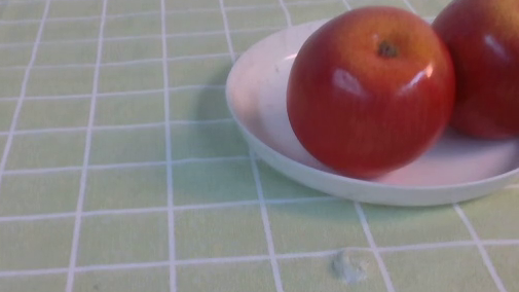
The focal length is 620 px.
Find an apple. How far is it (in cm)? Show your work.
Position in the image: (371, 87)
Edges: (326, 24), (414, 157)
Apparent size = sqrt((414 - 326)^2 + (157 - 24)^2) = 159 px
Actual size: about 7.7 cm
Depth = focal length * actual size / apparent size = 620 * 7.7 / 159 = 30.0 cm
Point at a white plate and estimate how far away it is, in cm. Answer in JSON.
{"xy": [462, 168], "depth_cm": 33.2}
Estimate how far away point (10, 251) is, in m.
0.31
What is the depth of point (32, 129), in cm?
38.8
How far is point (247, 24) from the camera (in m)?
0.48
